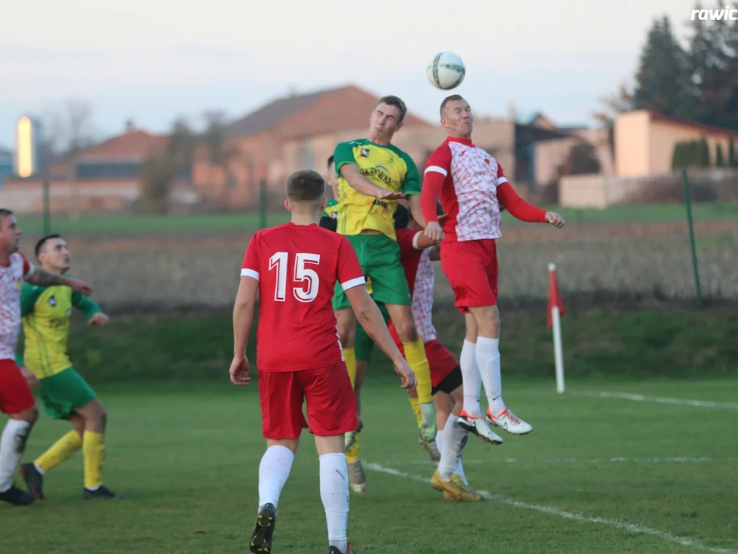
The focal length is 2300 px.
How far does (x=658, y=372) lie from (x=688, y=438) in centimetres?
1429

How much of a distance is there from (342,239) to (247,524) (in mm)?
3633

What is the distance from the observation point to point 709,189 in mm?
55602

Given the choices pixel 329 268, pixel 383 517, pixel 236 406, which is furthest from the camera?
pixel 236 406

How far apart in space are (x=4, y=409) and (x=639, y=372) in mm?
19724

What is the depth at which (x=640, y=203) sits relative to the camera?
243 ft

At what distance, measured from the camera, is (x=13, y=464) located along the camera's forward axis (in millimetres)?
17769

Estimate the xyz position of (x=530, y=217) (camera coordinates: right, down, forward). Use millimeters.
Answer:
(1133, -417, 16071)

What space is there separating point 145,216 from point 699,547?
6776cm

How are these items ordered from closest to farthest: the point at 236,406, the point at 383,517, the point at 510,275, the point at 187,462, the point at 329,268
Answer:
the point at 329,268
the point at 383,517
the point at 187,462
the point at 236,406
the point at 510,275

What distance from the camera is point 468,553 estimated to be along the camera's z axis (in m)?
12.7

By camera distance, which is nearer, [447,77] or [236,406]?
[447,77]

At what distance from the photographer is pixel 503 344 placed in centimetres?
3749

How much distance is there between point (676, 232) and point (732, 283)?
6144 mm

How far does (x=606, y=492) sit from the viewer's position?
642 inches

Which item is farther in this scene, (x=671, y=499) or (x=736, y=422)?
(x=736, y=422)

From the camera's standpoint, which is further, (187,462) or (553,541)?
(187,462)

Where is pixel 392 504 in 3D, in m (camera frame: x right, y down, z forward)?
(0.17, 1.63, 16.50)

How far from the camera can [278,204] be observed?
180ft

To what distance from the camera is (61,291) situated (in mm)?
18924

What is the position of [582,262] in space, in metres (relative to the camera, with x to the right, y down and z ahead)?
(3.92, -0.26, 42.13)

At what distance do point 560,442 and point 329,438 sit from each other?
1024 cm

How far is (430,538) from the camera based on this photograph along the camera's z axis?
45.0ft
